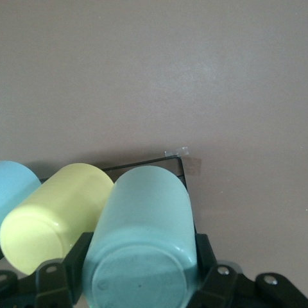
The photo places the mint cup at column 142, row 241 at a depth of one hundred twelve millimetres.
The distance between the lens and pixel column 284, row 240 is three hundred thirty-six millimetres.
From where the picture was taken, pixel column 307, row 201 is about three hundred twenty-seven millimetres away.
